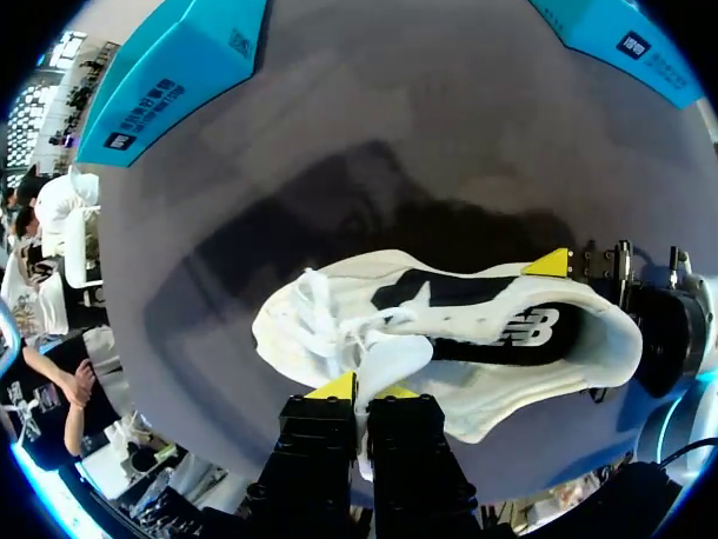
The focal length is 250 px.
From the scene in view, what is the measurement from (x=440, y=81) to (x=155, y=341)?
1.839ft

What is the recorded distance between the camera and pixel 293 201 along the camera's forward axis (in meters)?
0.228

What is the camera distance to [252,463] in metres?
0.299

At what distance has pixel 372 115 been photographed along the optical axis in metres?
0.201

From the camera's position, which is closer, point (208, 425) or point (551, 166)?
point (551, 166)

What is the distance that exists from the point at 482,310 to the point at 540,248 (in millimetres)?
130

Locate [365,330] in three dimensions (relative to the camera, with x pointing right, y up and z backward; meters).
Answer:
(0.003, -0.029, -0.118)

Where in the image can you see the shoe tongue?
(387,359)

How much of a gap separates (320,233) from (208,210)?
155mm

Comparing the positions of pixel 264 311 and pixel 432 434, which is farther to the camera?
pixel 264 311

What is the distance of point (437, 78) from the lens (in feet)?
0.592

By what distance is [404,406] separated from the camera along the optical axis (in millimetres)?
82

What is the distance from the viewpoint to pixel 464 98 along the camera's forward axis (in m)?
0.178

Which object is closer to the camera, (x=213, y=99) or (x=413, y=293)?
(x=413, y=293)

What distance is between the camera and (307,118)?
0.708 feet

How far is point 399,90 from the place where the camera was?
19.1 cm

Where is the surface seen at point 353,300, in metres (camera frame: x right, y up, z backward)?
(-0.003, -0.018, -0.142)

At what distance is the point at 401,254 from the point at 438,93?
160mm
